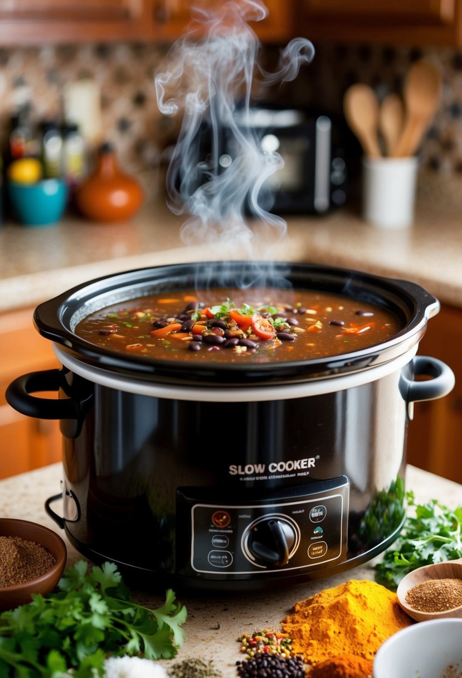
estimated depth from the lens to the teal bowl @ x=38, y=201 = 2.32m
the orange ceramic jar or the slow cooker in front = the slow cooker
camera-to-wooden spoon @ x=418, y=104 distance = 2.38m
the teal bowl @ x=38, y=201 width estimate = 0.10m
